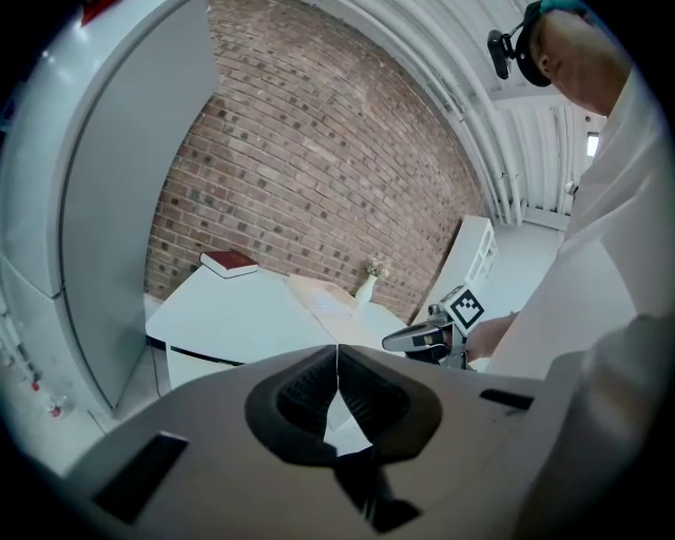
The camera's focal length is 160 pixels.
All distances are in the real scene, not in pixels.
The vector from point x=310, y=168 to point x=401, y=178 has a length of 0.702 meters.
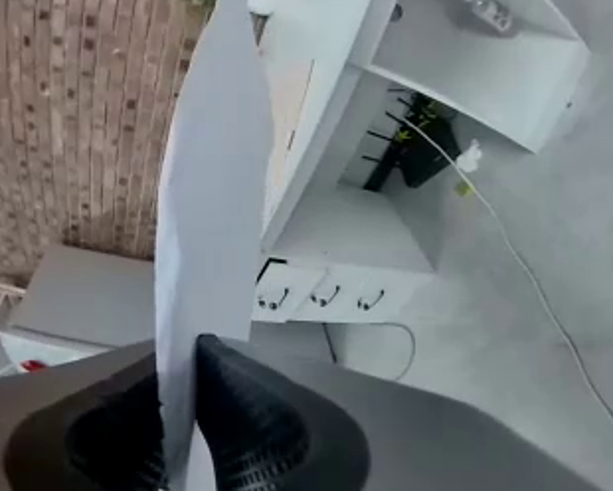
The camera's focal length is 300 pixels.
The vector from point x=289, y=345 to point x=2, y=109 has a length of 1.810 meters.
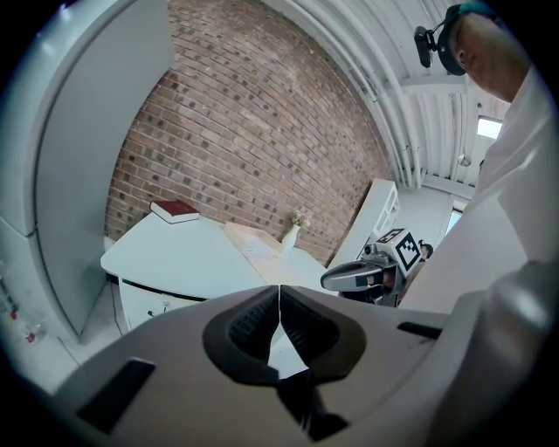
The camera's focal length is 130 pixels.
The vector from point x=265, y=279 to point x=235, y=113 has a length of 0.998 meters.
